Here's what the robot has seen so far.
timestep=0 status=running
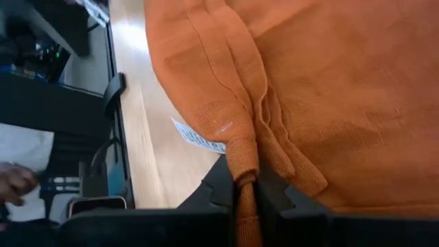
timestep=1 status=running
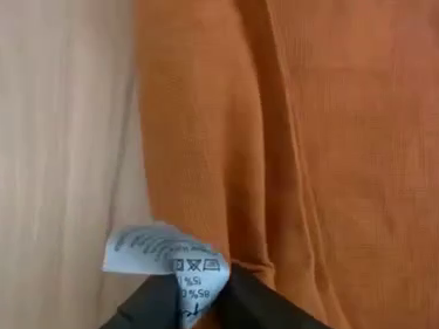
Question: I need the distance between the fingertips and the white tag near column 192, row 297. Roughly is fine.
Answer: 21 millimeters

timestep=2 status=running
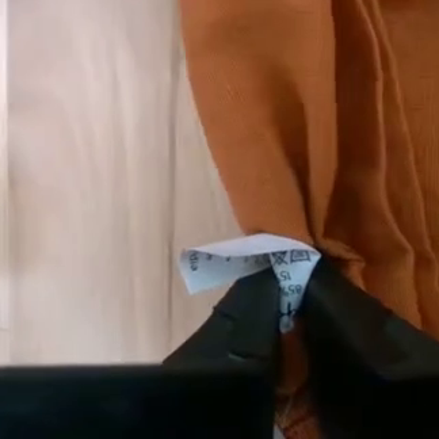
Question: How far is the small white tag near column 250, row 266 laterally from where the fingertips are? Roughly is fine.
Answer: Left: 11 millimeters

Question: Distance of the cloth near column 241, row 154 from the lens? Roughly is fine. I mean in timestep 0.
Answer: 89 millimeters

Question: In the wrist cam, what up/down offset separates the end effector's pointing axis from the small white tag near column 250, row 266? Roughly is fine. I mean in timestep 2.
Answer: Up: 8 millimeters

